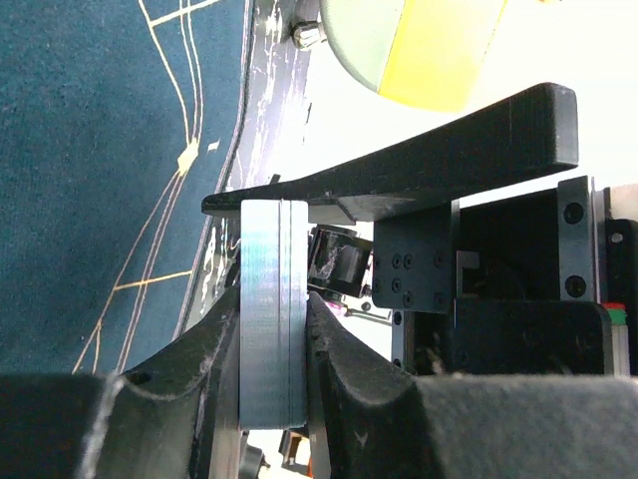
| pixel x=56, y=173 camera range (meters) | 0.108 |
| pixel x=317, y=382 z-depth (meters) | 0.094 |
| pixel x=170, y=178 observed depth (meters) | 0.189 |
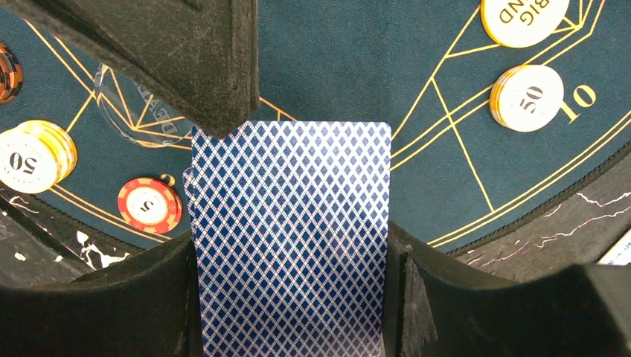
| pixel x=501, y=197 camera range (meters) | 0.231 |
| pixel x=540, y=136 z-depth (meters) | 0.218 |
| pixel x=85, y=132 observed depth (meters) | 0.210 |
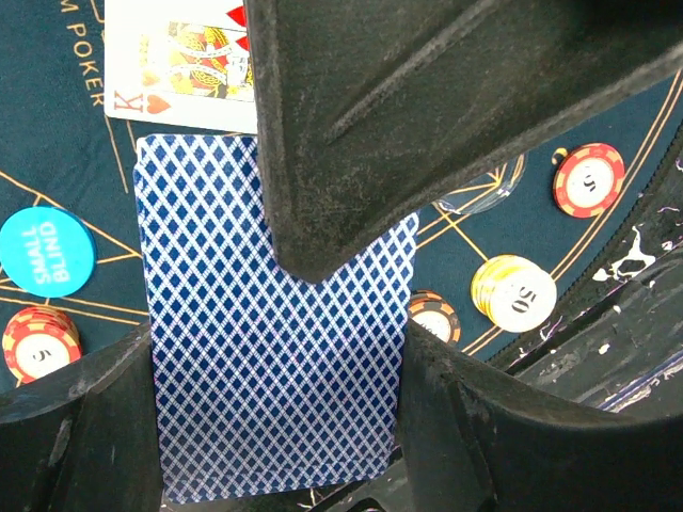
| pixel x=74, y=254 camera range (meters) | 0.230 |
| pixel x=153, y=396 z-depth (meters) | 0.106 |
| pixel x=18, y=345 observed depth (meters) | 0.229 |
